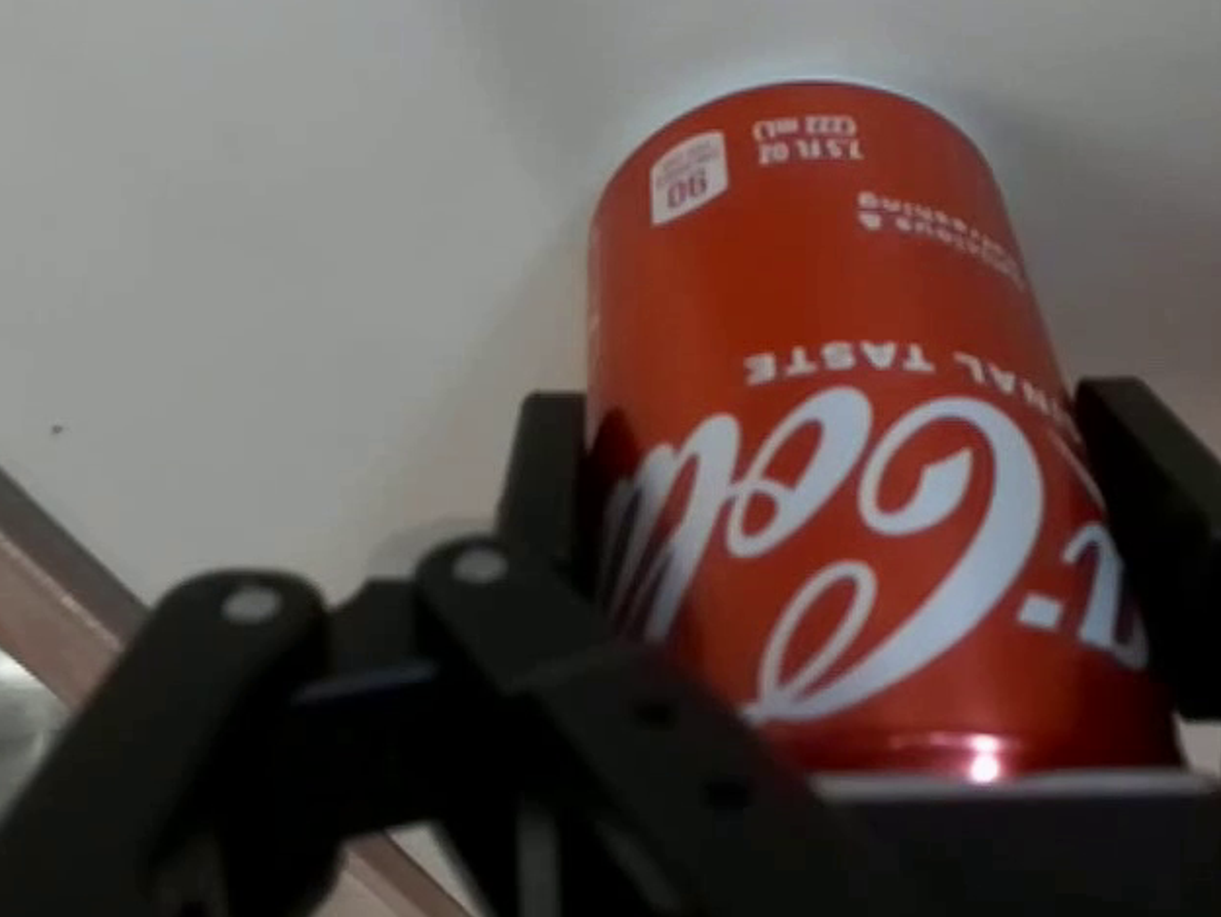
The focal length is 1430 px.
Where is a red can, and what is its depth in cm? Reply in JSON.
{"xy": [855, 541], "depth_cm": 12.6}
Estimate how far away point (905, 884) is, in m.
0.077
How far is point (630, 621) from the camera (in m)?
0.134
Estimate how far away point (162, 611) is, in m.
0.117
